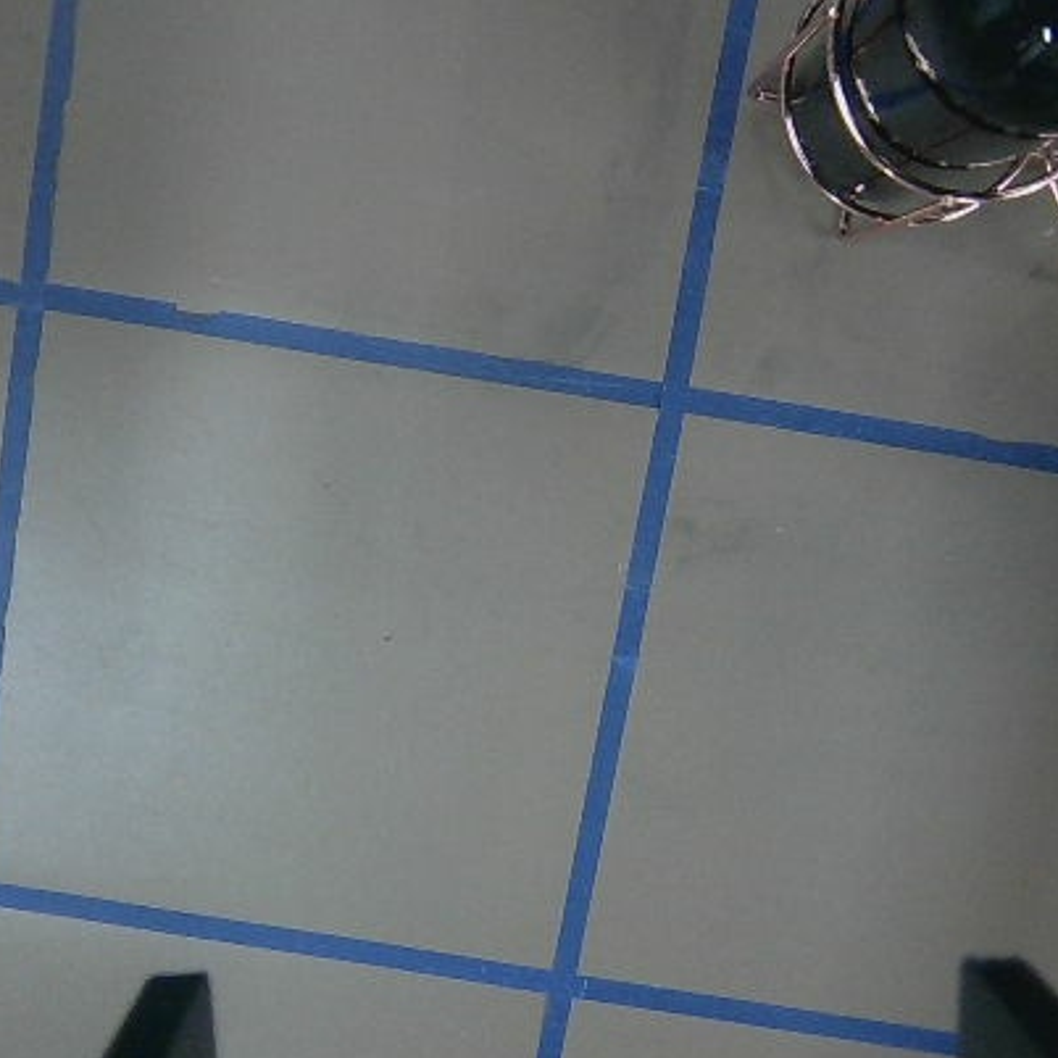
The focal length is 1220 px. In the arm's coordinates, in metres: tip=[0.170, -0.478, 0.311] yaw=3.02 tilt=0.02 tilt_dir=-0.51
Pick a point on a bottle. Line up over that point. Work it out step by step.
Bottle: pixel (1011, 30)
Going straight down, the gripper lands at: (536, 623)
Error right in the picture ~ 0.110 m
Error up in the picture ~ 0.165 m
Picture right, in the arm's axes = (cos(yaw), sin(yaw)) = (cos(3.02), sin(3.02)) = (-0.993, 0.121)
Picture up, in the arm's axes = (-sin(yaw), cos(yaw)) = (-0.121, -0.993)
Move = error right * picture right + error up * picture up = 0.110 * (-0.993, 0.121) + 0.165 * (-0.121, -0.993) = (-0.129, -0.151) m
New position = tip + move = (0.170, -0.478) + (-0.129, -0.151) = (0.041, -0.629) m
Length of the move = sqrt((-0.129)**2 + (-0.151)**2) = 0.199 m
Lined up already (within 0.02 m)? 0.199 >= 0.02, so no
